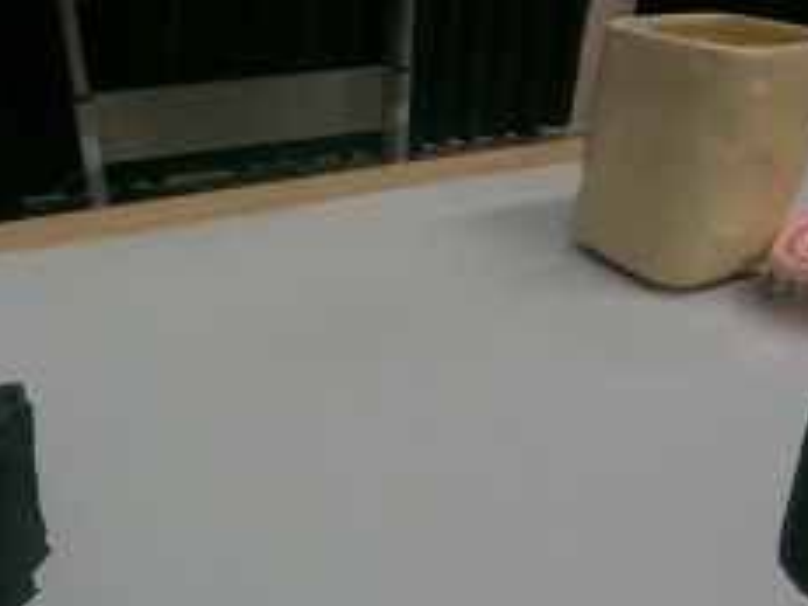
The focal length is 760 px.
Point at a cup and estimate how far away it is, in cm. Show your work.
Location: (711, 99)
Edge pixels: (591, 122), (801, 172)
Apparent size = √((801 - 591)² + (172 - 122)²) = 216 px
True size ≈ 9.7 cm
Distance = focal length × true size / apparent size = 760 × 9.7 / 216 = 34.1 cm
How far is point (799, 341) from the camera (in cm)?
33.2
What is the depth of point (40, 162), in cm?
167.6
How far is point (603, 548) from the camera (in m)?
0.227
